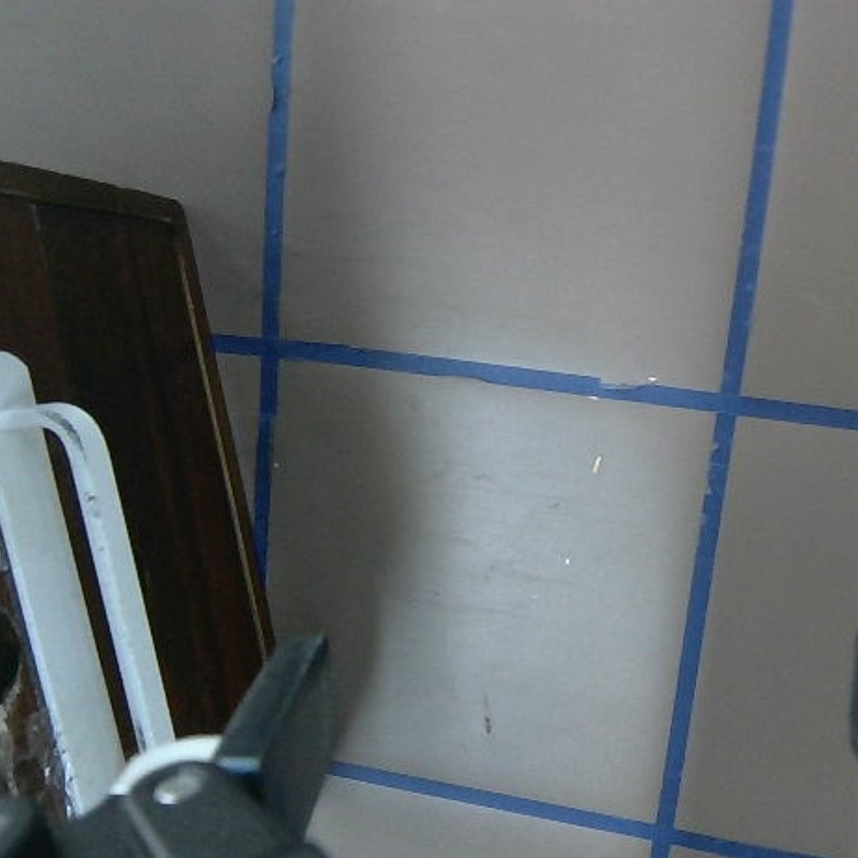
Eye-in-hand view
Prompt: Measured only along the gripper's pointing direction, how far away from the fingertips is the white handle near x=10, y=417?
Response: 14.6 cm.

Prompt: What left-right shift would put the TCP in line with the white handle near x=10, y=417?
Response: Left 19.5 cm.

